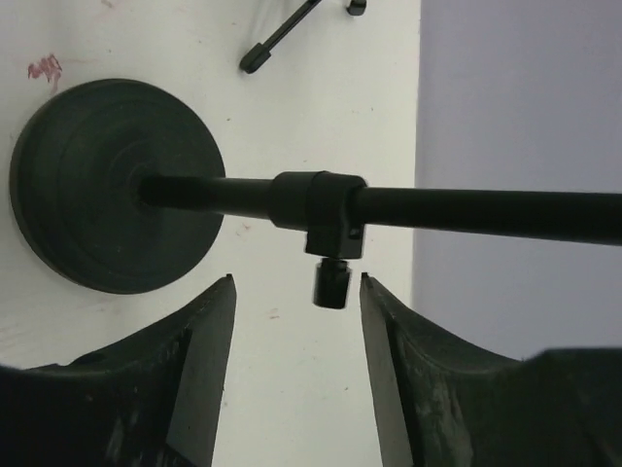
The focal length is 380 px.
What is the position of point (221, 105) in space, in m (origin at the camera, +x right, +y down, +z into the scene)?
(-0.063, -0.089, 0.260)

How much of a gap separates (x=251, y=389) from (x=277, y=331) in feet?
0.169

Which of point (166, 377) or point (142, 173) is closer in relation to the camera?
point (166, 377)

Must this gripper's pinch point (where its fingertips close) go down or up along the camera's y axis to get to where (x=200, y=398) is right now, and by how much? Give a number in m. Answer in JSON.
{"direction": "down", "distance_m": 0.024}

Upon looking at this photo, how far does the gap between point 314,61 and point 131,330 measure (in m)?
0.265

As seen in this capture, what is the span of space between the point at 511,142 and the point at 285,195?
0.476 m

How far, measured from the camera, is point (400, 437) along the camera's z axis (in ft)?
0.278

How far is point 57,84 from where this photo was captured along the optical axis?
0.179 meters

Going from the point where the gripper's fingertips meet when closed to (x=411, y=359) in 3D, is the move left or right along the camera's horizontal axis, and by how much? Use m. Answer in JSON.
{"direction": "right", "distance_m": 0.026}

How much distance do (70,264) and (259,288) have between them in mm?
150

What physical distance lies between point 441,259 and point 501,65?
0.908ft

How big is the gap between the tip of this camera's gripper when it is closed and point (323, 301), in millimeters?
24

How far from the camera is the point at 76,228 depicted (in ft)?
0.583

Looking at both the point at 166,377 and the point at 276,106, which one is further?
the point at 276,106

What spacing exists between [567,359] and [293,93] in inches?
12.46

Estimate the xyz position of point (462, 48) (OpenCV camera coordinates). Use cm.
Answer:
(20.3, -25.7, 51.8)

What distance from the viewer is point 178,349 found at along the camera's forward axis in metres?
0.085

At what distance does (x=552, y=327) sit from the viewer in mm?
507

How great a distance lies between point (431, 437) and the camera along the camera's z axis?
0.065m

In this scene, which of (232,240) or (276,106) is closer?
(232,240)

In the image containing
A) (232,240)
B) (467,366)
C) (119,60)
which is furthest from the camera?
(232,240)

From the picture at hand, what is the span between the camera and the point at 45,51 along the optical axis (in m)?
0.174

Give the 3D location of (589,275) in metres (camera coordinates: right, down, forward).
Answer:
(0.347, 0.051, 0.475)

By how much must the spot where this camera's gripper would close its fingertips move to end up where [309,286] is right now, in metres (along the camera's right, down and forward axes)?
(0.002, 0.029, 0.216)

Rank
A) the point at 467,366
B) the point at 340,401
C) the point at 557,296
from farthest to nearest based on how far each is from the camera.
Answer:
the point at 557,296 → the point at 340,401 → the point at 467,366

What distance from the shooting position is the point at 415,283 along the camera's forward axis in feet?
1.979

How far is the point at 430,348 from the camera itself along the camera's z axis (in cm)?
7.8
